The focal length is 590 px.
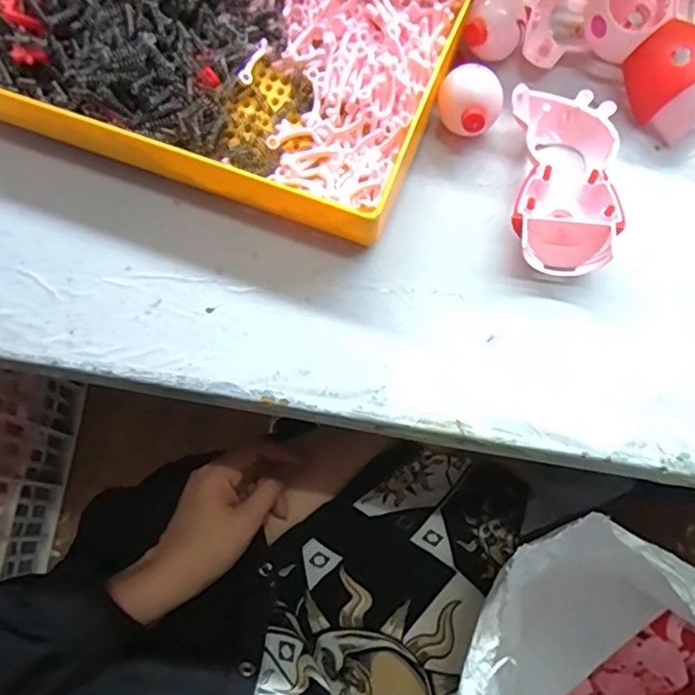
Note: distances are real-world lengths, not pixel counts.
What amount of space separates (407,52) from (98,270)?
199 millimetres

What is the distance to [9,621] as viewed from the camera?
37.2 centimetres

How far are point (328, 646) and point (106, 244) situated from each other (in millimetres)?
302

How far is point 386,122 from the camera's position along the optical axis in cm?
31.0

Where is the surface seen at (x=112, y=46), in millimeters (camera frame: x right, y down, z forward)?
(-115, -148, 306)

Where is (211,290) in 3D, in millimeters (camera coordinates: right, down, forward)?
(-69, -29, 315)

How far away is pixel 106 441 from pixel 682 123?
1.057 m

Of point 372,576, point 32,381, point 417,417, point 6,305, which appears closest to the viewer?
point 417,417

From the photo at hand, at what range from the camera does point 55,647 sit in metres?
0.376

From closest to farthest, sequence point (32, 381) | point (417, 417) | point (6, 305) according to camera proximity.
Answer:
point (417, 417)
point (6, 305)
point (32, 381)

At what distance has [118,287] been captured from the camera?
318mm

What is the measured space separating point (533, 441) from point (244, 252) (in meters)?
0.178

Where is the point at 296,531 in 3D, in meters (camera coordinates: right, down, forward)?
(-0.039, 0.146, 0.471)

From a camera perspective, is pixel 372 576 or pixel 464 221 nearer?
pixel 464 221

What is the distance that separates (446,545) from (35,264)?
0.339 metres

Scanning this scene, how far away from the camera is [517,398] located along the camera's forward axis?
28.8 centimetres

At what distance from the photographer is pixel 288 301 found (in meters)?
0.310

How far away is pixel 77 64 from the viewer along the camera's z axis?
1.022 ft

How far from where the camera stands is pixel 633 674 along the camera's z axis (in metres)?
0.754

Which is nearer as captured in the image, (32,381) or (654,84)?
(654,84)

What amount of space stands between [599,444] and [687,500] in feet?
2.764

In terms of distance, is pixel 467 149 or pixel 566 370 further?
pixel 467 149

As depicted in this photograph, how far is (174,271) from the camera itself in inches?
12.57
